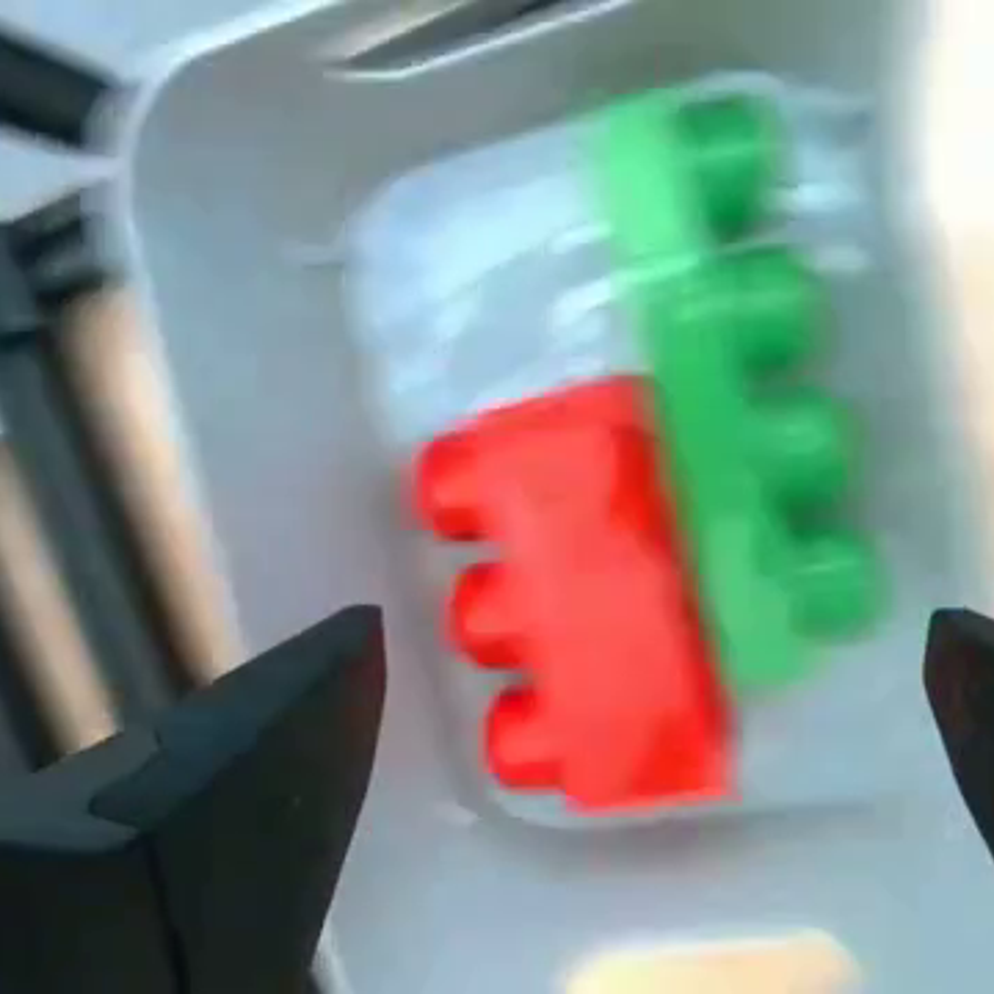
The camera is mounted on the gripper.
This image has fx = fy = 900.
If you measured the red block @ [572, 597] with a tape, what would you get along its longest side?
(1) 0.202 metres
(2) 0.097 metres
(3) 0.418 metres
(2)
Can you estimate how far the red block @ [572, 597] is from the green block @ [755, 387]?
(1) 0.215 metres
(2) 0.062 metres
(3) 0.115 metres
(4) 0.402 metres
(2)
